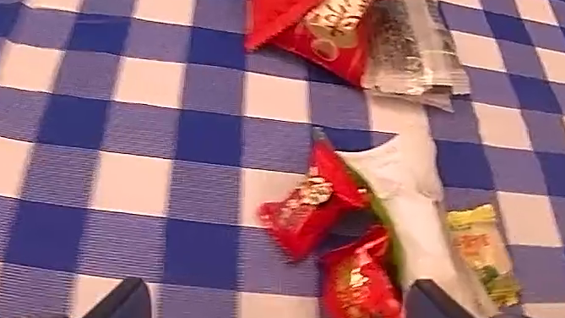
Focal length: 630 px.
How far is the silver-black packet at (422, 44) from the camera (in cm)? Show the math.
Actual size ~ 4.2 cm
Endpoints: (370, 37), (456, 49)
Size in pixels = sqrt((456 - 370)**2 + (49 - 37)**2) = 87 px
Distance = focal length * actual size / size in pixels = 630 * 4.2 / 87 = 30.4 cm
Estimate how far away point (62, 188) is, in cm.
22.8
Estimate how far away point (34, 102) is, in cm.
25.2
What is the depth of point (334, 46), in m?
0.288
